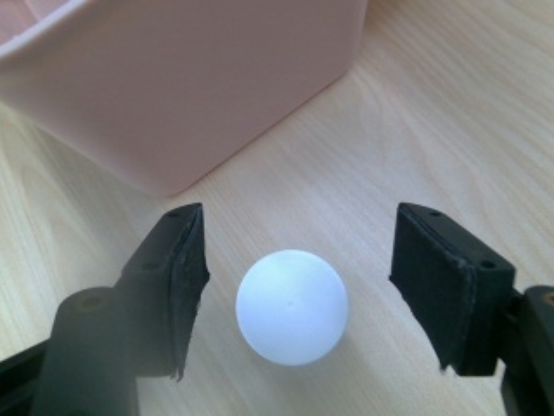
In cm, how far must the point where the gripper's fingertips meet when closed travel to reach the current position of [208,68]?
6.9

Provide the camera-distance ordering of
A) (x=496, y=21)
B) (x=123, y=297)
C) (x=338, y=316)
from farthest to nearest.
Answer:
1. (x=496, y=21)
2. (x=338, y=316)
3. (x=123, y=297)

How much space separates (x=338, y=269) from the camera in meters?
0.19

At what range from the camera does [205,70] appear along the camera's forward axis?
0.14 metres

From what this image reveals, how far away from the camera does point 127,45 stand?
0.344 feet

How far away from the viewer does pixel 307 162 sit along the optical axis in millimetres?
206

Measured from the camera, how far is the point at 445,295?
78 millimetres

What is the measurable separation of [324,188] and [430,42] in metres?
0.11

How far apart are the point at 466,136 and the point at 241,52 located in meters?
0.13

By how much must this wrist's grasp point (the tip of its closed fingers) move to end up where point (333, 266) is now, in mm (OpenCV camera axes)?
(23, 23, 77)

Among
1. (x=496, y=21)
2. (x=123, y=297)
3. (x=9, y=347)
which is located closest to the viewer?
(x=123, y=297)

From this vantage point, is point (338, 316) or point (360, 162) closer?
point (338, 316)

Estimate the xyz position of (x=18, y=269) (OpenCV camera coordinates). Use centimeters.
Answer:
(-14.6, 3.5, 20.6)

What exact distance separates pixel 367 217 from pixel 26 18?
0.851ft

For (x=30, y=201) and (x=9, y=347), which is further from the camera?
(x=30, y=201)

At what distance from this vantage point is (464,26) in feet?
0.71

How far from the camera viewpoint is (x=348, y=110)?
0.21m

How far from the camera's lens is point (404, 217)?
0.09 metres

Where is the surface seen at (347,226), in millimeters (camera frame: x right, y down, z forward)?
(36, 9, 194)

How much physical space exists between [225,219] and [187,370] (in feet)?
0.26

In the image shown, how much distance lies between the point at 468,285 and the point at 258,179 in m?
0.15

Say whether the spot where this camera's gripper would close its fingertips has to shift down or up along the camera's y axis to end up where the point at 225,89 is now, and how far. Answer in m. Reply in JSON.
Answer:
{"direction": "up", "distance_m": 0.055}

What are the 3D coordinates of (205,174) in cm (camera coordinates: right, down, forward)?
(-3.9, -1.9, 20.5)

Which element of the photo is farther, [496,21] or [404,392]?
[496,21]

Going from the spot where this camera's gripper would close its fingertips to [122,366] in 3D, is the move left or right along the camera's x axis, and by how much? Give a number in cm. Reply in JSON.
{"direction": "left", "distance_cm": 2.8}

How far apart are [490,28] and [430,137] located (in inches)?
2.98

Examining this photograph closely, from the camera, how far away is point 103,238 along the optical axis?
206mm
